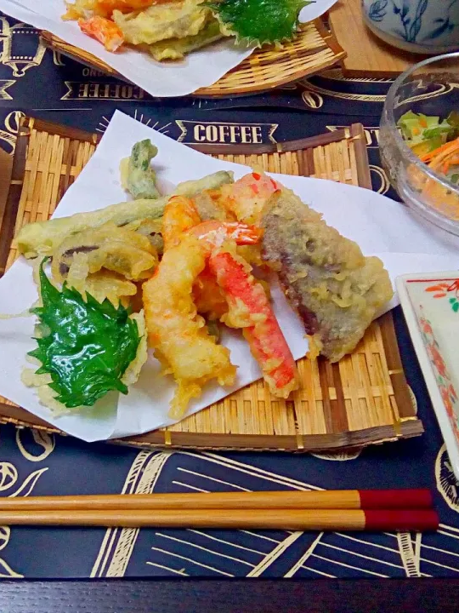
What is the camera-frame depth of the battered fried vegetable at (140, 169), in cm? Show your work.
Edges: (142, 139), (146, 199)
Real size parallel to the image plane ~ 3.1 cm
Size in the image = sqrt((146 - 142)**2 + (199 - 139)**2) = 60 px
Focal length ~ 690 px
Distance = focal length * real size / size in the image = 690 * 3.1 / 60 = 35.6 cm
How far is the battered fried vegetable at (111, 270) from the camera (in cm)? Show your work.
Edges: (63, 240), (149, 276)
Real size parallel to the image plane ~ 4.2 cm
Size in the image = sqrt((149 - 63)**2 + (276 - 240)**2) = 93 px
Distance = focal length * real size / size in the image = 690 * 4.2 / 93 = 31.2 cm
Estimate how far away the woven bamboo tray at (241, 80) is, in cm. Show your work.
Edges: (49, 46), (333, 29)
Real size parallel to the image plane ~ 18.6 cm
Size in the image = sqrt((333 - 49)**2 + (46 - 29)**2) = 285 px
Distance = focal length * real size / size in the image = 690 * 18.6 / 285 = 45.0 cm
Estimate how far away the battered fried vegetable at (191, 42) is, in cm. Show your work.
Edges: (152, 57), (221, 28)
Real size parallel to the image plane ~ 5.1 cm
Size in the image = sqrt((221 - 152)**2 + (57 - 28)**2) = 75 px
Distance = focal length * real size / size in the image = 690 * 5.1 / 75 = 46.9 cm
